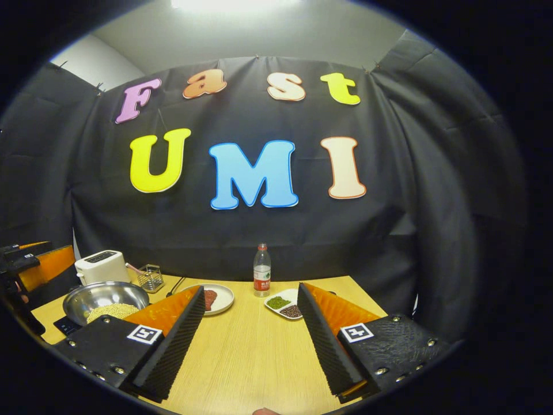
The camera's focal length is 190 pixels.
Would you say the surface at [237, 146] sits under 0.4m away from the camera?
no

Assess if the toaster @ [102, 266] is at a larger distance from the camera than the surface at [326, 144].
no

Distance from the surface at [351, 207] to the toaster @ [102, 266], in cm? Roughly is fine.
approximately 98cm

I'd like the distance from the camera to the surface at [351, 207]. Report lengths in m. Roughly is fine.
approximately 0.72m

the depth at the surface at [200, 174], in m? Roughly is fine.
approximately 0.69m

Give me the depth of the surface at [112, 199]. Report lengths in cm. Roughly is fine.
approximately 63cm

